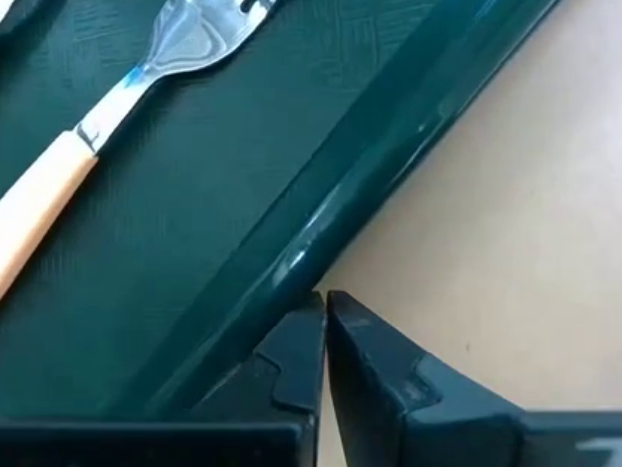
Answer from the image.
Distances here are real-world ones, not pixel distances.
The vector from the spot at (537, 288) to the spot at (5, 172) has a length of 15.0 centimeters.
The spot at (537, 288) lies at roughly 11.3 centimeters from the camera.
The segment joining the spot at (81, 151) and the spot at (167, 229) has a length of 3.2 centimeters.
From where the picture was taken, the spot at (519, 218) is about 11.4 centimeters away.
